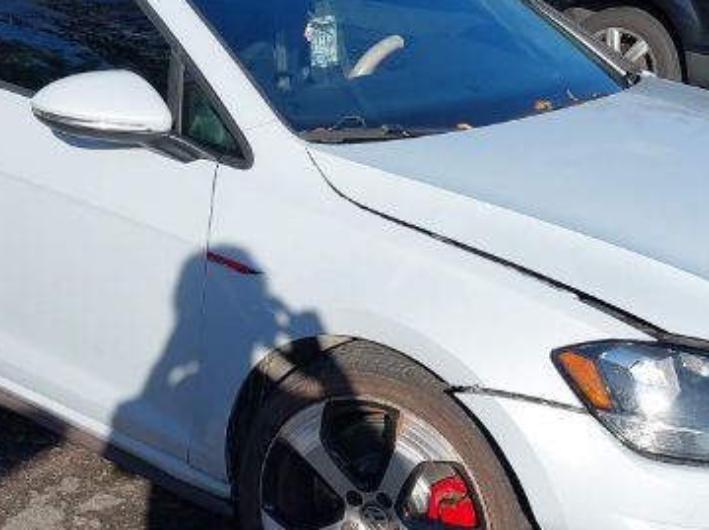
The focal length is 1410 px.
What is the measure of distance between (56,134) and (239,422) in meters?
0.90

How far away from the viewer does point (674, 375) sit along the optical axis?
2814 mm

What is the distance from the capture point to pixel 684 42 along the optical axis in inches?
321

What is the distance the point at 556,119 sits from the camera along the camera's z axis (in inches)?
149

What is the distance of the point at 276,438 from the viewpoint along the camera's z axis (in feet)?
10.6

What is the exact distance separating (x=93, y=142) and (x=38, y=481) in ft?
3.82

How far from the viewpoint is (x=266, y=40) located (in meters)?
3.61

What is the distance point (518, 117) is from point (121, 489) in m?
1.57

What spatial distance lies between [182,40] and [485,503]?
4.47 feet

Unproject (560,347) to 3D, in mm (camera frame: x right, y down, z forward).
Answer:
(413, 166, 2841)

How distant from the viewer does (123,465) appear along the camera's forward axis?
367 centimetres

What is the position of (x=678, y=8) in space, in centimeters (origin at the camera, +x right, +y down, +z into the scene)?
(187, -148, 812)

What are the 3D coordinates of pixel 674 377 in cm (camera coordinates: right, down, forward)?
(64, 22, 281)

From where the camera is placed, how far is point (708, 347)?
2819mm

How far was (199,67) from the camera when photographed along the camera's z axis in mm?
3423

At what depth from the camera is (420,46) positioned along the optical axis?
13.1ft

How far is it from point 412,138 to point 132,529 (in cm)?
135

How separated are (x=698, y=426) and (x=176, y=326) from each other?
1.28 meters
